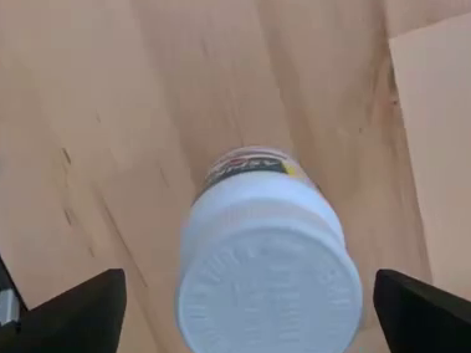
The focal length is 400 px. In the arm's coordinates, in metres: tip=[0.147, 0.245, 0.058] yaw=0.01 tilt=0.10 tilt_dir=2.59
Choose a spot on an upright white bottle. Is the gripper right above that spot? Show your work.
Upright white bottle: pixel (271, 293)
Spot straight below the gripper: (255, 284)
Offset right in the image ≈ 0.003 m
Offset up in the image ≈ 0.008 m (as if seen from straight overhead; perspective puts the point's pixel below the landing spot)
Image right, in the arm's axes = (cos(yaw), sin(yaw)) = (cos(0.01), sin(0.01)) = (1.000, 0.010)
Image up, in the arm's axes = (-sin(yaw), cos(yaw)) = (-0.010, 1.000)
Move = offset right * image right + offset up * image up = 0.003 * (1.000, 0.010) + 0.008 * (-0.010, 1.000) = (0.003, 0.008) m
New position = tip + move = (0.147, 0.245) + (0.003, 0.008) = (0.150, 0.253) m
Distance to move = sqrt(0.003^2 + 0.008^2) = 0.009 m
Lined up (within 0.02 m)? 0.009 < 0.02, so yes
